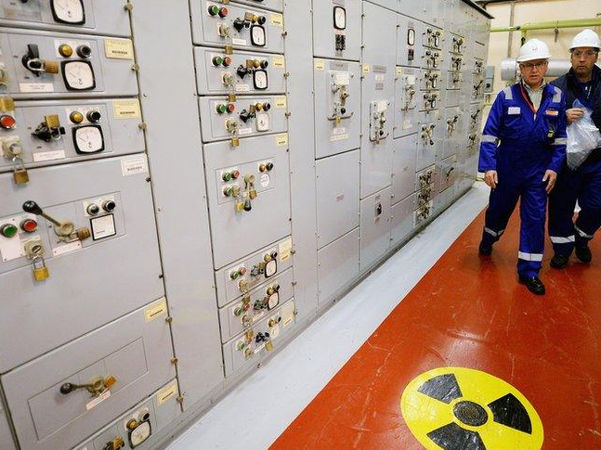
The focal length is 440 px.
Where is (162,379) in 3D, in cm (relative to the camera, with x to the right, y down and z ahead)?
(-57, 65, 193)

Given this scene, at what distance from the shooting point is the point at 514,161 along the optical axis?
308 centimetres

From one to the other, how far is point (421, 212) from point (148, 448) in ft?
10.8

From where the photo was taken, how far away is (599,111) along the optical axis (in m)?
3.13

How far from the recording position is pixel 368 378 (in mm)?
2310

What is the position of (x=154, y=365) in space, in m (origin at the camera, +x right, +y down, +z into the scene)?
(-0.58, 0.57, 1.88)

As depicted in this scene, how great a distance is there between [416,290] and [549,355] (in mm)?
1086

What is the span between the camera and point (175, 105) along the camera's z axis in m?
1.78

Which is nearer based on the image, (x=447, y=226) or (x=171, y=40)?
(x=171, y=40)

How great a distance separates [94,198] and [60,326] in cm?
43

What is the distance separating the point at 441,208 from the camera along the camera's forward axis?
5.07 m

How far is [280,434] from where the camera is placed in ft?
6.53

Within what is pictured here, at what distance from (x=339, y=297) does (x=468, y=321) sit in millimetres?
927

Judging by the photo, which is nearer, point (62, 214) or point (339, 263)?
point (62, 214)

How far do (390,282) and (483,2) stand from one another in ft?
16.9

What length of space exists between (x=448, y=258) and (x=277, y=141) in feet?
7.23

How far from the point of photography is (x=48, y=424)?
5.11 feet

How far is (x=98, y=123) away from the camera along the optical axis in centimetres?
154

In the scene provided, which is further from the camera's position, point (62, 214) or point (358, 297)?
point (358, 297)

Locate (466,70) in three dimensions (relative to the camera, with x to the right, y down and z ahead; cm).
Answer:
(196, -183, 498)

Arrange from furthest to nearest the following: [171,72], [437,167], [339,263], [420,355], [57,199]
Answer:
[437,167] > [339,263] > [420,355] > [171,72] > [57,199]

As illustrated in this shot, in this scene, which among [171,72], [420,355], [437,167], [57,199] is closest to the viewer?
[57,199]

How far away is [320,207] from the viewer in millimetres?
2789
